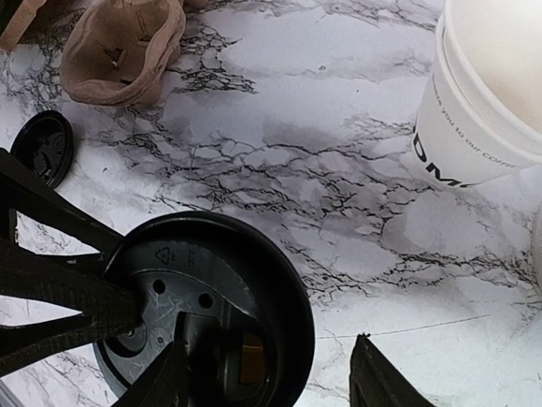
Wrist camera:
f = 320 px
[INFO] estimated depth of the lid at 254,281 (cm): 9.9
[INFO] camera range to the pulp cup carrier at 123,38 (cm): 24.5
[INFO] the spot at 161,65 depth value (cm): 20.7
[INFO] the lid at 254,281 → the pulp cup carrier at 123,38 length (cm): 26.0
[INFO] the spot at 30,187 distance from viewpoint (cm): 10.3
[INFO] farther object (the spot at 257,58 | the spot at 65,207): spot at 257,58
